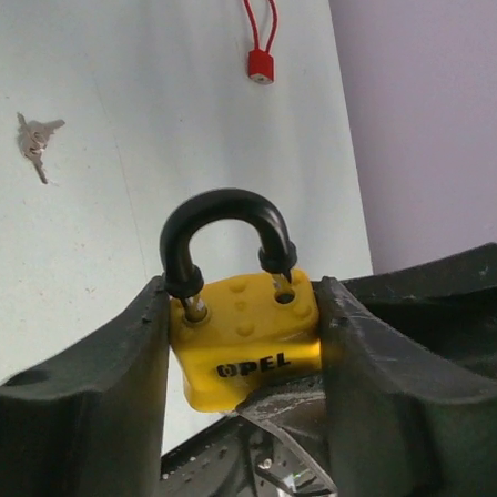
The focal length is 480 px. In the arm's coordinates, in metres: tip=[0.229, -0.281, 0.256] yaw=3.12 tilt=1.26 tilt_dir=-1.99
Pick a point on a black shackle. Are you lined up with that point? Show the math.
Black shackle: at (225, 203)
Spot straight below the gripper: (252, 292)
Gap right in the picture ~ -0.035 m
Gap up in the picture ~ 0.017 m
Picture right, in the arm's axes = (cos(yaw), sin(yaw)) = (cos(3.12), sin(3.12)) = (-1.000, 0.022)
Picture up, in the arm's axes = (-sin(yaw), cos(yaw)) = (-0.022, -1.000)
Move = gap right * picture right + gap up * picture up = -0.035 * (-1.000, 0.022) + 0.017 * (-0.022, -1.000) = (0.035, -0.018) m
Goal = tip + move = (0.229, -0.281) + (0.035, -0.018) = (0.264, -0.299) m
Length of the move = sqrt(0.035**2 + (-0.018)**2) = 0.039 m
Lined up (within 0.02 m)? 0.039 >= 0.02, so no
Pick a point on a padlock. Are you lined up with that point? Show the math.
Padlock: at (242, 318)
Spot straight below the gripper: (252, 292)
Gap right in the picture ~ -0.012 m
Gap up in the picture ~ -0.008 m
Picture right, in the arm's axes = (cos(yaw), sin(yaw)) = (cos(3.12), sin(3.12)) = (-1.000, 0.022)
Picture up, in the arm's axes = (-sin(yaw), cos(yaw)) = (-0.022, -1.000)
Move = gap right * picture right + gap up * picture up = -0.012 * (-1.000, 0.022) + (-0.008) * (-0.022, -1.000) = (0.012, 0.008) m
Goal = tip + move = (0.229, -0.281) + (0.012, 0.008) = (0.241, -0.273) m
Length of the move = sqrt(0.012**2 + 0.008**2) = 0.014 m
Lined up (within 0.02 m)? 0.014 < 0.02, so yes
